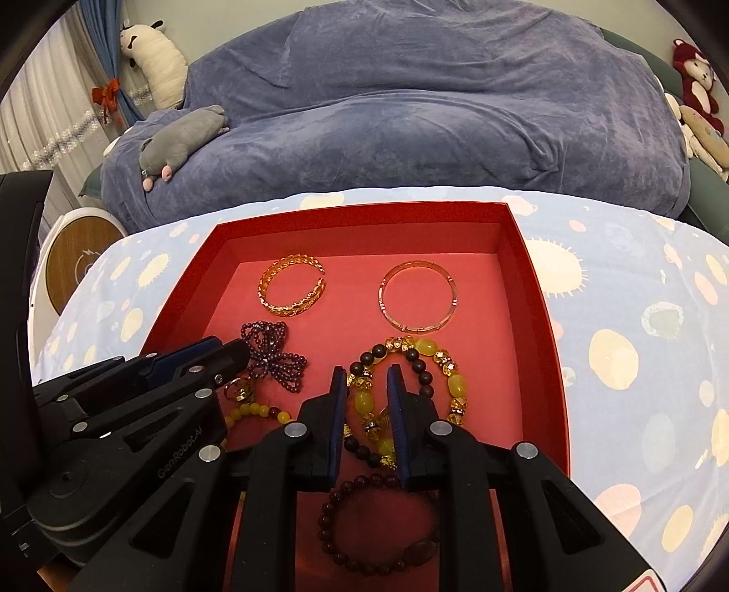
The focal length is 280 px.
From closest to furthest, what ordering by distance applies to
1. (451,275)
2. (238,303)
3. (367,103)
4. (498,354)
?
1. (498,354)
2. (451,275)
3. (238,303)
4. (367,103)

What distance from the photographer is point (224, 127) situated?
0.965 metres

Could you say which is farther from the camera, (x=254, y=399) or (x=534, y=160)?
(x=534, y=160)

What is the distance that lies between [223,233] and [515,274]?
238mm

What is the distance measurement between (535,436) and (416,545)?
7.8cm

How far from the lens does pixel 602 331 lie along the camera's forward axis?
14.7 centimetres

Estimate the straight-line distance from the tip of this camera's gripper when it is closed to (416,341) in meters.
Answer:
0.050

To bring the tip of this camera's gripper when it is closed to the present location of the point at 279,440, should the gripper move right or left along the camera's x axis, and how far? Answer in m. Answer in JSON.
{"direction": "left", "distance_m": 0.026}

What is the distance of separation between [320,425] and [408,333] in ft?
0.345

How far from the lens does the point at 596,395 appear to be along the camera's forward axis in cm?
12.4

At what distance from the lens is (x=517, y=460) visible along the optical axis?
0.202 feet

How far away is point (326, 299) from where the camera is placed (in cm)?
20.8

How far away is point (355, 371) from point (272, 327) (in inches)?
2.92

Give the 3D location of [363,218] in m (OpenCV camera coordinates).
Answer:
(-0.002, -0.064, 0.201)

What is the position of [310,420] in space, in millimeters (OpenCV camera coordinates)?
(-19, 38, 88)

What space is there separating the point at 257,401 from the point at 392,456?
9.4 centimetres

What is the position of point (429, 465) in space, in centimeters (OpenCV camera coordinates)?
(1.7, 4.4, 6.8)

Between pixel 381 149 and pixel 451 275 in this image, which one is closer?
pixel 451 275

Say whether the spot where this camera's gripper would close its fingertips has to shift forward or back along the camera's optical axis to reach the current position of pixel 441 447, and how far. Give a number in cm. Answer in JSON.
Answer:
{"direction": "back", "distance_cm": 5.8}

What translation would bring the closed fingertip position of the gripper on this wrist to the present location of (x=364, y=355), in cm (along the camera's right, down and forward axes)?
(-0.2, -0.9, 3.0)

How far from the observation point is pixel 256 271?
0.800ft

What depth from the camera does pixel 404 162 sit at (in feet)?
2.047

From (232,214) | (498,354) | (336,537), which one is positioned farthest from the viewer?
(232,214)

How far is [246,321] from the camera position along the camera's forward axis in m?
0.209

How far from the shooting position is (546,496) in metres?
0.050

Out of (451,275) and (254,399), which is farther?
(451,275)

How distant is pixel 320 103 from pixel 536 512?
1174 millimetres
